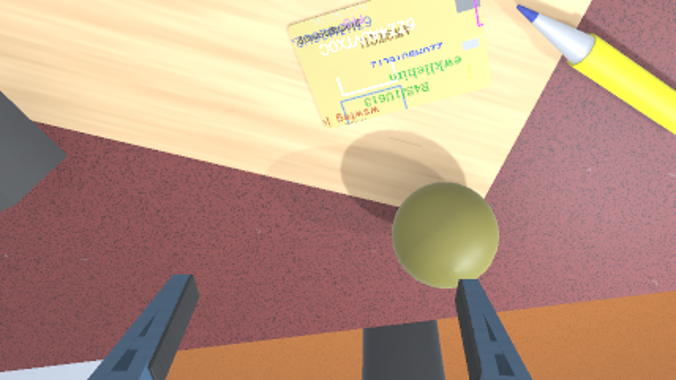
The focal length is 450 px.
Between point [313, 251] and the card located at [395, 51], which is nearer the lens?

the card located at [395, 51]

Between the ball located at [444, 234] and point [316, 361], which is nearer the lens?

the ball located at [444, 234]

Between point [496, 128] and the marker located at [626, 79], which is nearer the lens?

the marker located at [626, 79]

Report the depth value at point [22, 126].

24.1 centimetres

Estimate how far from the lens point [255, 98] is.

23.0 centimetres

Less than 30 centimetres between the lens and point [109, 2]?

yes

